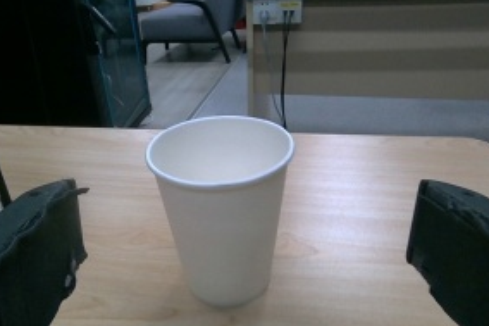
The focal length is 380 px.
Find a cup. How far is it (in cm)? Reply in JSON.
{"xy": [224, 204], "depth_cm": 16.7}
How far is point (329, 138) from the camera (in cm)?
39.2
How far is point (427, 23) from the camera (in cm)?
123.9
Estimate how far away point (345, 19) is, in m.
1.287
